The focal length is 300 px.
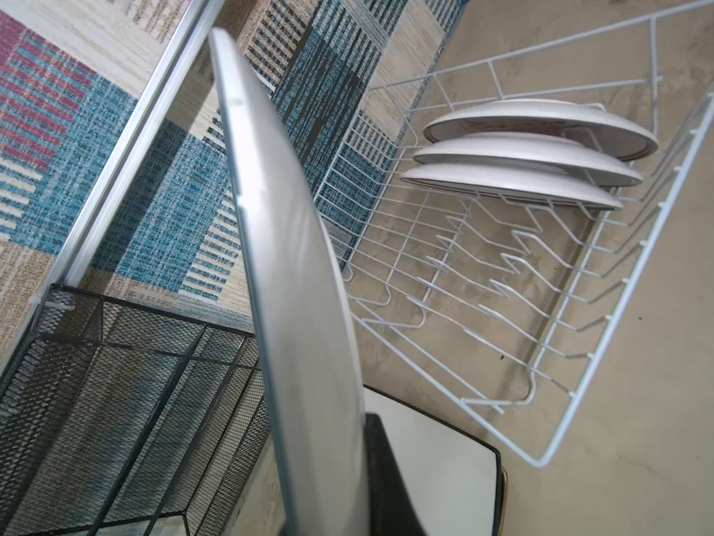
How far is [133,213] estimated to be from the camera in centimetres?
41.5

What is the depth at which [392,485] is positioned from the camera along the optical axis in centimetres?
6.6

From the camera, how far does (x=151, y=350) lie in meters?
0.467

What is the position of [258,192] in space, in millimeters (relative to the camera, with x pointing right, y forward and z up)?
(-20, 60, 14)

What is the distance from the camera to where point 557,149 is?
8.41 inches

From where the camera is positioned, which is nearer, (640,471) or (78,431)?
(640,471)

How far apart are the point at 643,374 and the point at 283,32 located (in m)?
0.606

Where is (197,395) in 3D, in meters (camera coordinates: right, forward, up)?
(-0.273, 0.514, -0.203)

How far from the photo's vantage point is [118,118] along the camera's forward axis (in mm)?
379

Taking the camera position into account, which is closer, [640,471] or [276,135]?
[276,135]

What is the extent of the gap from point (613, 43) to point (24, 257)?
765 mm

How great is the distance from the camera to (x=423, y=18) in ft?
1.996

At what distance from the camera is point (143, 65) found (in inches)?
14.99

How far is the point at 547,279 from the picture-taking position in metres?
0.331

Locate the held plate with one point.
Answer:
[296, 302]

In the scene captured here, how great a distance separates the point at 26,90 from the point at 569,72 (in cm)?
66.2

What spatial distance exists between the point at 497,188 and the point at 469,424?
25.0cm

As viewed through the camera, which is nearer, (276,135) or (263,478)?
(276,135)
